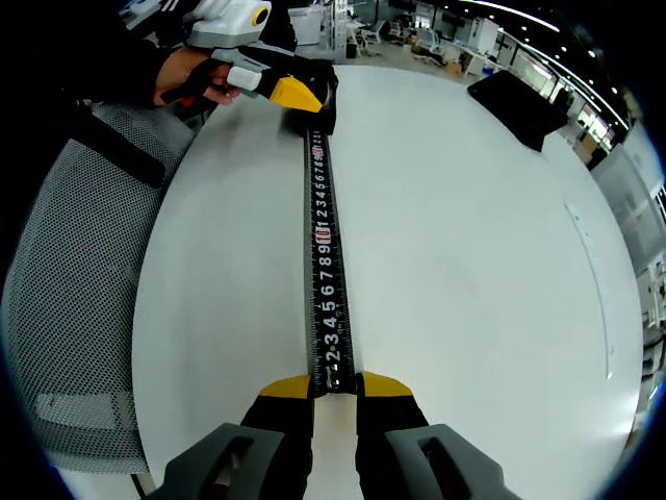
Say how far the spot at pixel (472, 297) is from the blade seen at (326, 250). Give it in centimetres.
Just about 11.2 centimeters.
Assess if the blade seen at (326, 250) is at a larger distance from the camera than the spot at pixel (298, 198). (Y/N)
N.
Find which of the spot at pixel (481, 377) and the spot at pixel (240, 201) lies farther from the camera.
The more distant is the spot at pixel (240, 201).
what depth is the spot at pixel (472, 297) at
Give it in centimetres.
Depth: 14.0 centimeters.
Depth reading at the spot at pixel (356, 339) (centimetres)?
The spot at pixel (356, 339) sits about 13.2 centimeters away.
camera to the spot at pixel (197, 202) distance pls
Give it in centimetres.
Roughly 17.7 centimeters from the viewpoint.
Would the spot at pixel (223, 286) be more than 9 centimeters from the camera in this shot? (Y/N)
Y.
